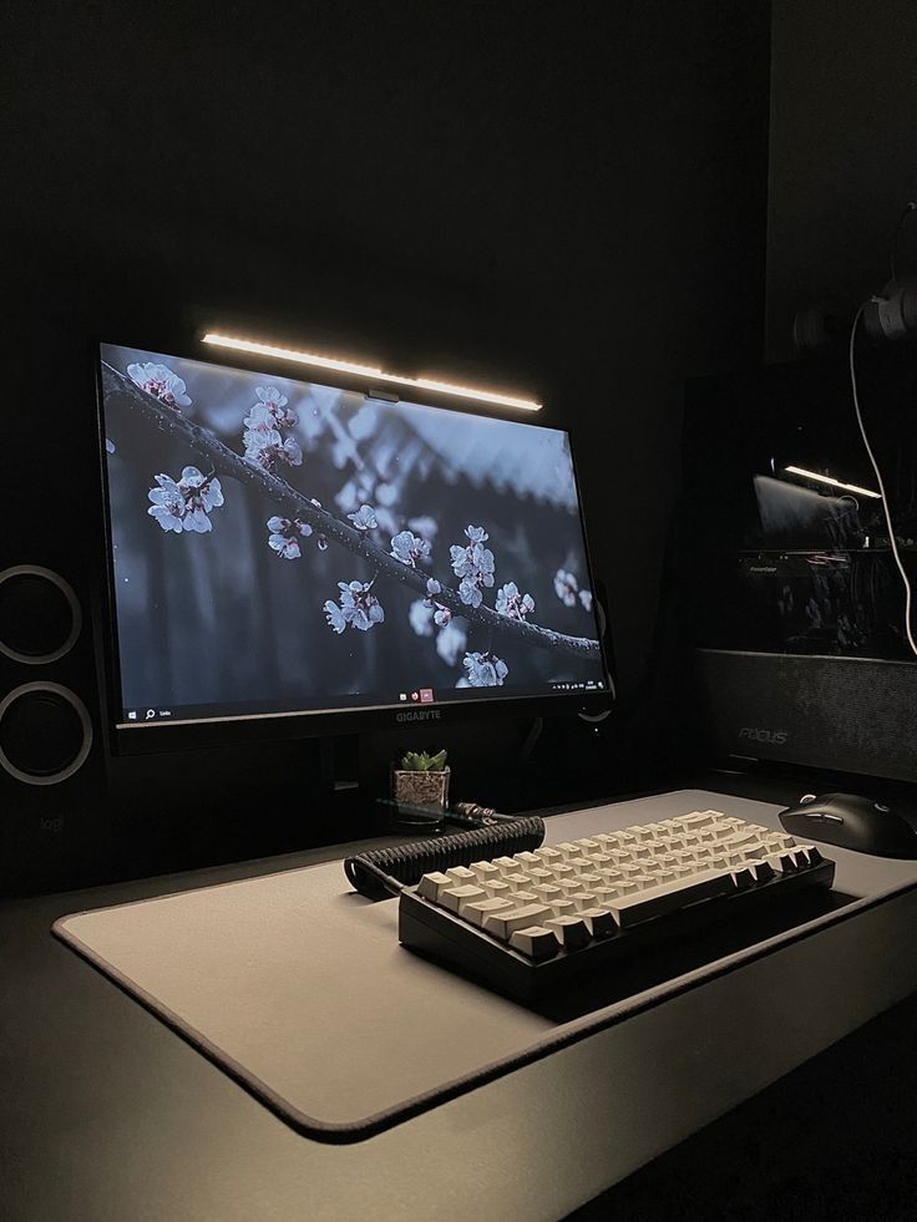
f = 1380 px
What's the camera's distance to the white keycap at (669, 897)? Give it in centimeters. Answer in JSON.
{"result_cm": 83.5}
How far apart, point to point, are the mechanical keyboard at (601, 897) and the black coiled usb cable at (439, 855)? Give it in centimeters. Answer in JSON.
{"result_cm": 14.3}
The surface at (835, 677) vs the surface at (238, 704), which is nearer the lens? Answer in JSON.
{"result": "surface at (238, 704)"}
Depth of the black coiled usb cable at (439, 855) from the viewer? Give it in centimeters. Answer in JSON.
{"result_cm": 92.9}
